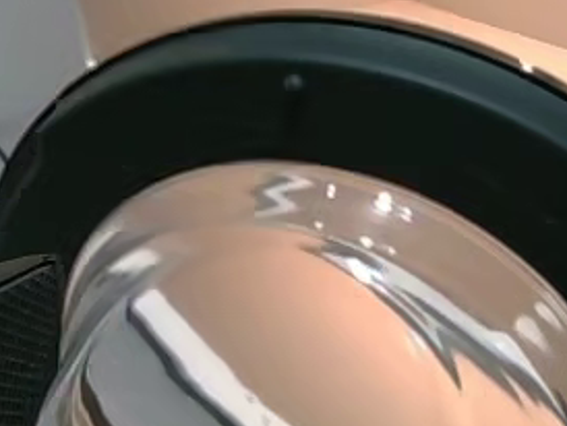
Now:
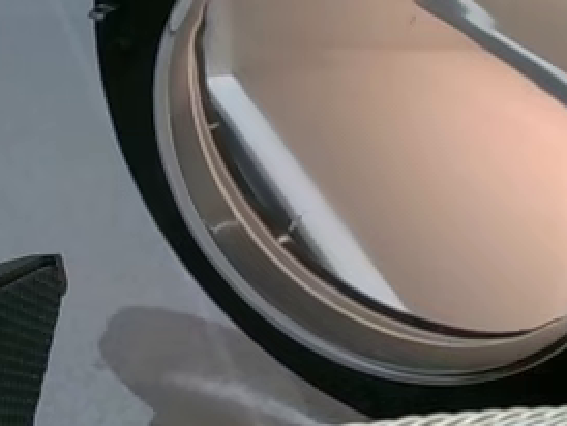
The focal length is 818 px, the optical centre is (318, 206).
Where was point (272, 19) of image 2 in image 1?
[140, 387]
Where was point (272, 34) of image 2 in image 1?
[143, 399]
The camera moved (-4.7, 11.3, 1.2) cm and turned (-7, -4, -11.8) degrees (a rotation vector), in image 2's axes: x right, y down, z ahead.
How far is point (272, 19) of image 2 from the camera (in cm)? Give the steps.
Match in image 1: (140, 387)
Lens distortion: small
Corrected for the turn = (140, 387) rotated by (7, 4, 11.8) degrees = (179, 250)
Parallax in y = 250 - 19 = 231 px
Pixels from centre = 250 - 206 = 44 px
Depth = (focal length * move down - pixels from centre * move ahead) / parallax = (818 * 11.3 - 44 * 1.2) / 231 = (9243.4 - 52.8) / 231 = 9190.6 / 231 = 39.8 cm
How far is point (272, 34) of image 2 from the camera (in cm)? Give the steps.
Match in image 1: (143, 399)
Lens distortion: small
Corrected for the turn = (143, 399) rotated by (7, 4, 11.8) degrees = (180, 262)
Parallax in y = 262 - 34 = 228 px
Pixels from centre = 262 - 206 = 56 px
Depth = (focal length * move down - pixels from centre * move ahead) / parallax = (818 * 11.3 - 56 * 1.2) / 228 = (9243.4 - 67.2) / 228 = 9176.2 / 228 = 40.2 cm
